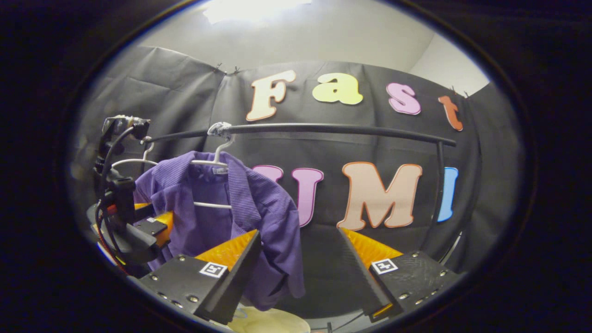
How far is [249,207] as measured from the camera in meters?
0.267

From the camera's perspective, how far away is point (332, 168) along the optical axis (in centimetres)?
55.9

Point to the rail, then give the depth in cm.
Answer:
(333, 129), 23.7 cm

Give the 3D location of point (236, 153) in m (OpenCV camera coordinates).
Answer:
(-0.302, -0.092, 0.683)

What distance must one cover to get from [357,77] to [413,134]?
0.634 meters

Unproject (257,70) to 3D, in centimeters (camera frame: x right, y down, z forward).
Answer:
(-27.3, -78.0, 76.5)

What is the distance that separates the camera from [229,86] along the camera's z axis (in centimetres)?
76.6

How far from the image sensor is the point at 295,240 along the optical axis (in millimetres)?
305

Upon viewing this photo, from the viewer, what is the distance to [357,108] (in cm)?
57.0

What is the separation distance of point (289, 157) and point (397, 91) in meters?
0.694

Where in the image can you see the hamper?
(273, 321)

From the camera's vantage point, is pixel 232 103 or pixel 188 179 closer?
pixel 188 179

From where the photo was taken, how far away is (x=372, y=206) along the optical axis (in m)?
0.500

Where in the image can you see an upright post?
(440, 184)

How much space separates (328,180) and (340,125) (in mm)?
358

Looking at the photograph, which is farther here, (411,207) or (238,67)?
(238,67)

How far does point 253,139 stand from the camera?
669 mm

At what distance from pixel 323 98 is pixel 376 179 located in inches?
18.62

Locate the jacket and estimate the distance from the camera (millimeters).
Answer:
(249,203), 270 millimeters

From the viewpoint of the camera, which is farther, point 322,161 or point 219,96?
point 219,96

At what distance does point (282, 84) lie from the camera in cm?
66.8
